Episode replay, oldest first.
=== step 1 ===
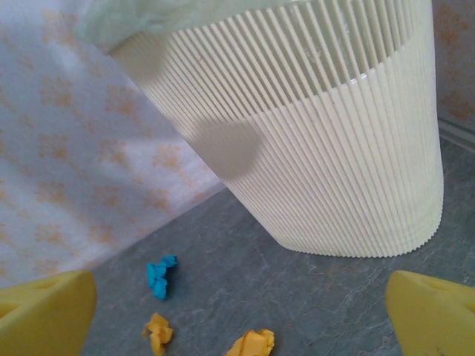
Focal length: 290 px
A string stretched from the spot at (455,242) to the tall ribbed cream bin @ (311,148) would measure 17.8 cm.
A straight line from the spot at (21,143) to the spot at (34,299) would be 51.8 cm long.
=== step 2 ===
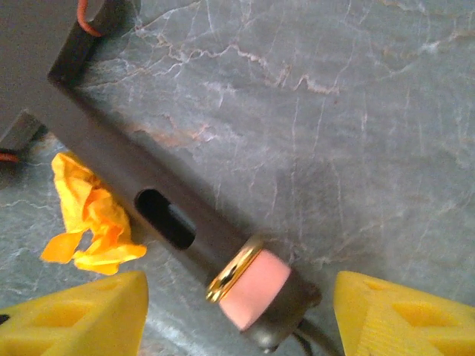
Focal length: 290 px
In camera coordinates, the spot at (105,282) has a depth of 8.1 cm.
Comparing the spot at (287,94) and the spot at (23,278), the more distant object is the spot at (23,278).
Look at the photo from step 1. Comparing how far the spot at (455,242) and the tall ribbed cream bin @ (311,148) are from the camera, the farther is the spot at (455,242).
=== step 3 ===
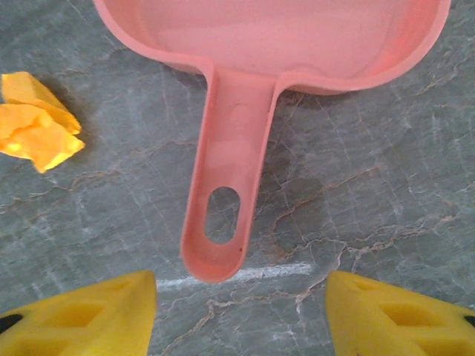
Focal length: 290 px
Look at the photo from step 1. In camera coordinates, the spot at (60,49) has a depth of 42.3 cm.
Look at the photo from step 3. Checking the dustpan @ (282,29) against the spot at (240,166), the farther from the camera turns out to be the dustpan @ (282,29).
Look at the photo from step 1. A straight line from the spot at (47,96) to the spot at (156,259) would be 31.2 cm long.
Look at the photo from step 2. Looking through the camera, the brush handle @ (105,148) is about 11.4 cm away.
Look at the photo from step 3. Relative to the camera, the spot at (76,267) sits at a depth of 16.2 cm.
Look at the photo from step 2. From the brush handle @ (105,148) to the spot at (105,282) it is 5.5 cm.
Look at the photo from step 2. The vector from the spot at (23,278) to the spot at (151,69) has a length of 12.3 cm.
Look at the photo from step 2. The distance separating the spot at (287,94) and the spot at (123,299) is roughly 9.3 cm.
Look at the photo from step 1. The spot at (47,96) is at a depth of 45.0 cm.
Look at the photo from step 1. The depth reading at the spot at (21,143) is 47.6 cm.
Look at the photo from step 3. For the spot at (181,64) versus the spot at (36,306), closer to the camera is the spot at (36,306).
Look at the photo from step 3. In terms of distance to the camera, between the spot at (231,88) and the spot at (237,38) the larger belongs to the spot at (237,38).
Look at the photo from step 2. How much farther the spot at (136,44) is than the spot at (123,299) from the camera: 5.9 cm.
